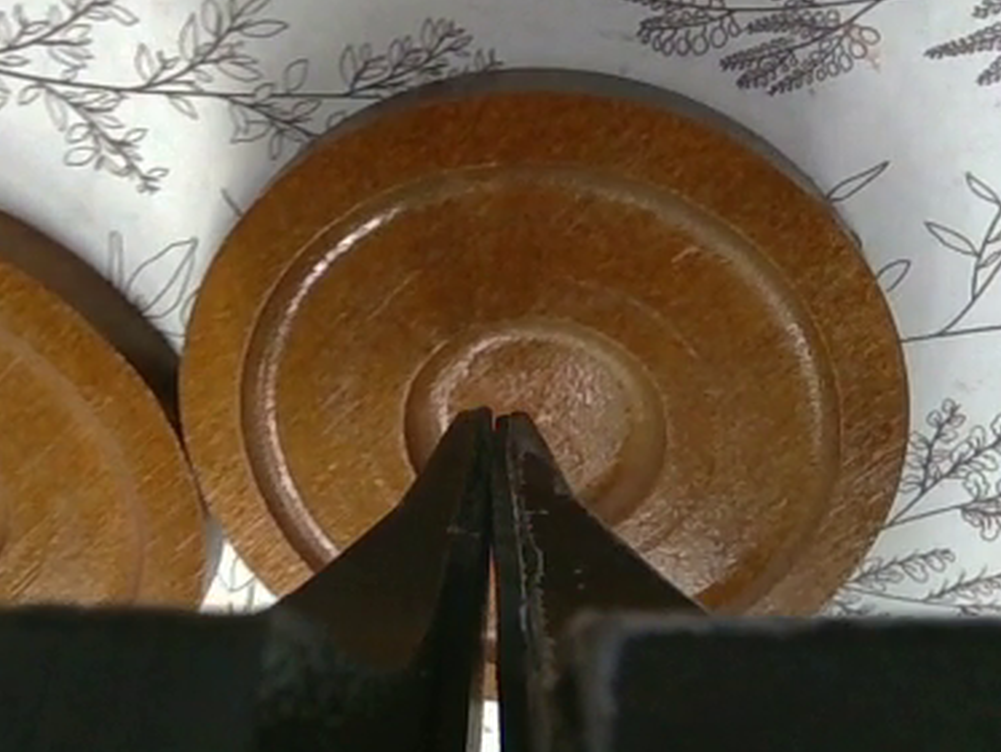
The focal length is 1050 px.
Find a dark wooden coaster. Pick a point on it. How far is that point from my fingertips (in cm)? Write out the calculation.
Where the fingertips would meet: pixel (494, 437), depth ≈ 14.9 cm
Dark wooden coaster: pixel (571, 247), depth ≈ 14.5 cm
Forward = object depth − fingertip depth = 14.5 − 14.9 = -0.4 cm
Right of the fingertips ≈ 1.1 cm
Down from the fingertips ≈ -2.7 cm
Total distance = √(forward² + right² + down²) = √((-0.4)² + 1.1² + (-2.7)²) = 2.9 cm
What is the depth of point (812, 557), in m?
0.163
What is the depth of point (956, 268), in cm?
15.3
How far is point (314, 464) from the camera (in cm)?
16.6
